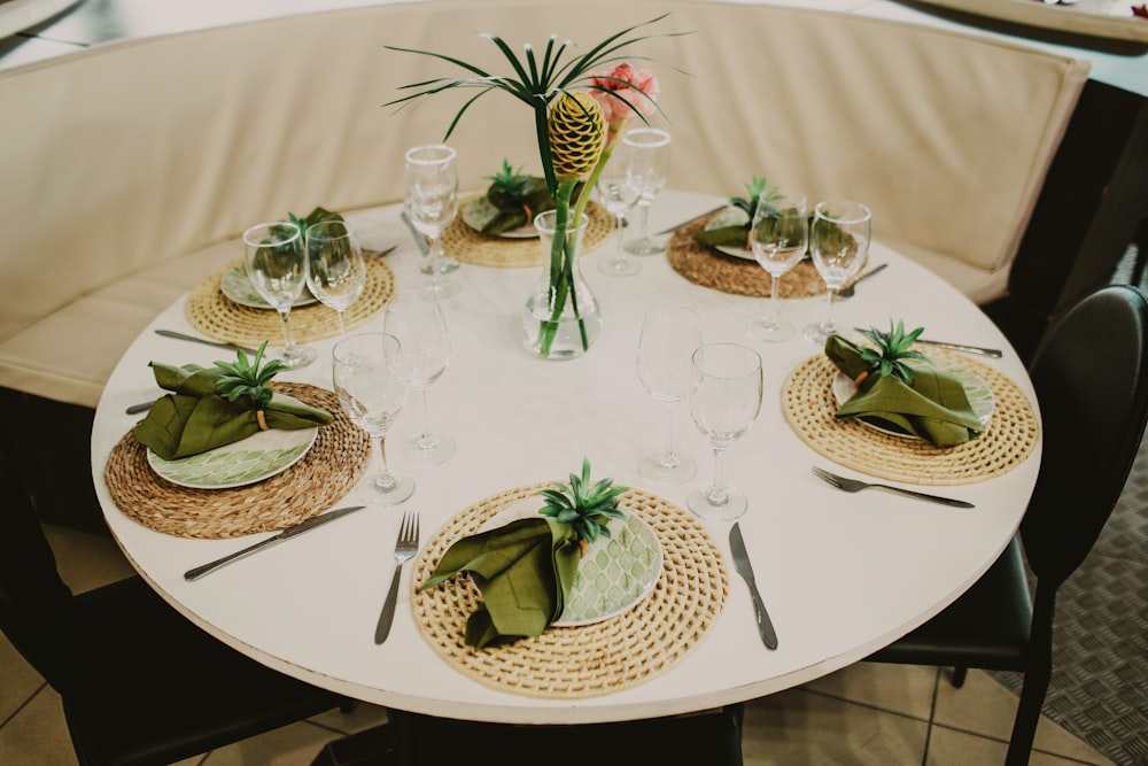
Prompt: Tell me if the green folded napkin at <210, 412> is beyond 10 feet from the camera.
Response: no

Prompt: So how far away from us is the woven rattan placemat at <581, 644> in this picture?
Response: Roughly 5.2 feet.

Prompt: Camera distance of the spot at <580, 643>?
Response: About 5.2 feet.

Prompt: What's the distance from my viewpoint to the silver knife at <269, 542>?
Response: Close to 5.7 feet.

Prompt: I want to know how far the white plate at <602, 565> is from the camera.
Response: I'd estimate 5.5 feet.

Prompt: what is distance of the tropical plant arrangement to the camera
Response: 6.3 feet, roughly.

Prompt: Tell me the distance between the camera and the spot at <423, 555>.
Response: It's roughly 5.6 feet from the lens.

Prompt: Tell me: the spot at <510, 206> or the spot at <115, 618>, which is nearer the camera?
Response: I'd say the spot at <115, 618>.

